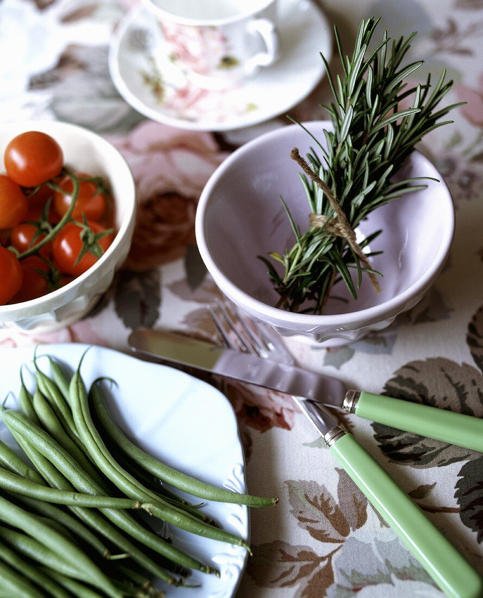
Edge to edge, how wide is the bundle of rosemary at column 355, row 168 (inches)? Probably around 2.4 in.
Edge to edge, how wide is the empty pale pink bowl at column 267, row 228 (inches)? Probably around 4.7 in.
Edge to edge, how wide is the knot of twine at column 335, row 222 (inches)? Probably around 0.5 in.
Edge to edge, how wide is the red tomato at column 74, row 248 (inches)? Probably around 1.2 in.
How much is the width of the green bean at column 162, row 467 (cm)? About 0.6 cm across.
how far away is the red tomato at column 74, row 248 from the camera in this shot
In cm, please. 41.9 cm from the camera.
